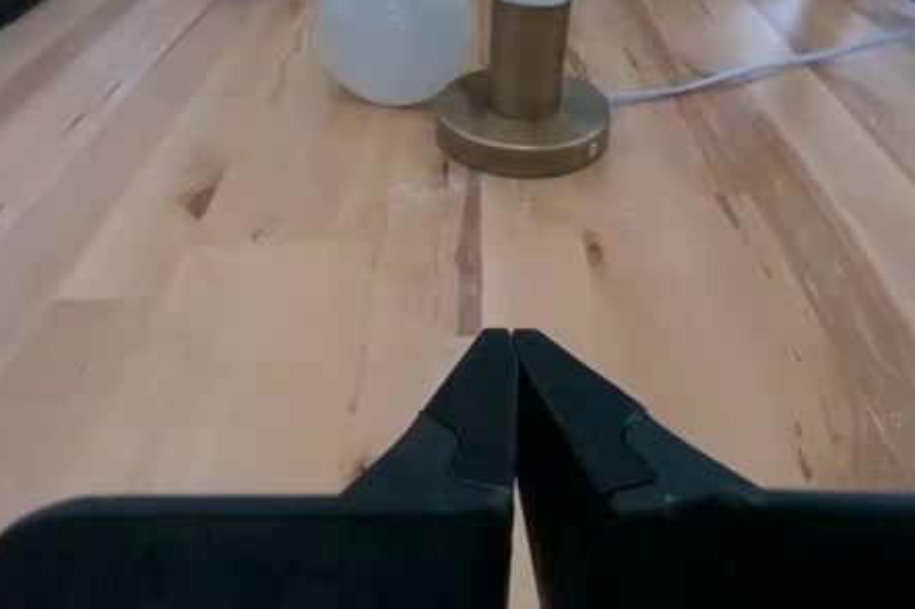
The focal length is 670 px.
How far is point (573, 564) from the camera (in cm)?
7.3
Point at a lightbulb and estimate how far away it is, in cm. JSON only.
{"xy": [393, 17], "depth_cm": 37.8}
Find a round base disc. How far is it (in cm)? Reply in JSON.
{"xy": [521, 147], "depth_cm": 33.9}
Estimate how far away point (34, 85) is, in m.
0.43
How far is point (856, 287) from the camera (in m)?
0.28
